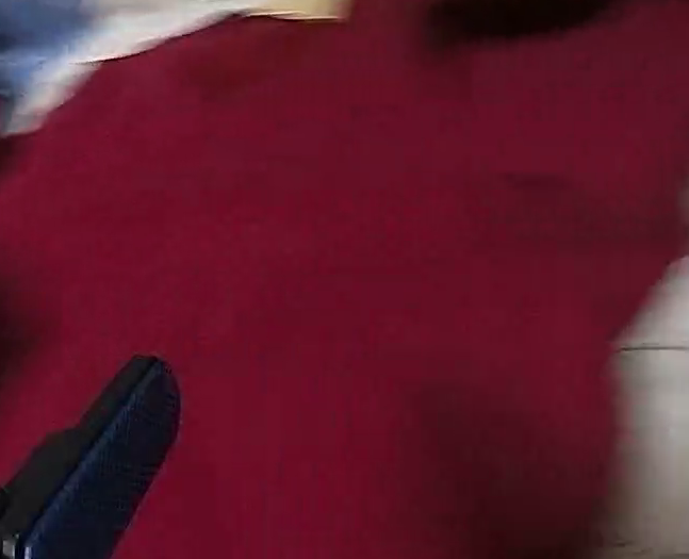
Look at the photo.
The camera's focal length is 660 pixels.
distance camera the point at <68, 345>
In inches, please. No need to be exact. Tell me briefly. In this image, the depth of the point at <68, 345> is roughly 11 in.
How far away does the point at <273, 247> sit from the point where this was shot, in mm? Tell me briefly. The range from the camera to the point at <273, 247> is 244 mm.
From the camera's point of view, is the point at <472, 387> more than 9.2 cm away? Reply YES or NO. YES.
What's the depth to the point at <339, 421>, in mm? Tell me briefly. The estimated depth of the point at <339, 421> from the camera is 191 mm.
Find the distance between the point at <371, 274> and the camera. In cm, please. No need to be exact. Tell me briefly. From where the picture was taken, the point at <371, 274> is about 22 cm away.
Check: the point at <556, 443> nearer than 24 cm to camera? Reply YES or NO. YES.
